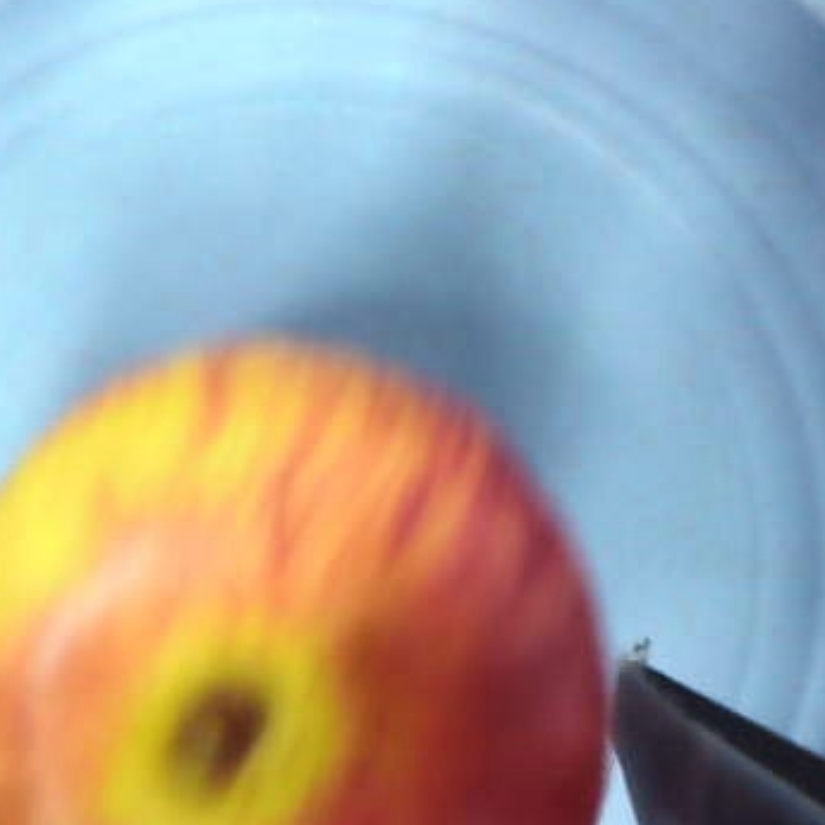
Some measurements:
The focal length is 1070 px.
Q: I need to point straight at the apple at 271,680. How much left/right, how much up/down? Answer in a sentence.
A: Shift 0.2 cm to the right and 1.6 cm up.
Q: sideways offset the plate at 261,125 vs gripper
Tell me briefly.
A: Should be 0.1 cm to the right.
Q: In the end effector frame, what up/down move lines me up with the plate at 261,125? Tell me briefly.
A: Just 6.4 cm up.
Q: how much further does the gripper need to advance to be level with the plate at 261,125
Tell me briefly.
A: About 5.5 cm.
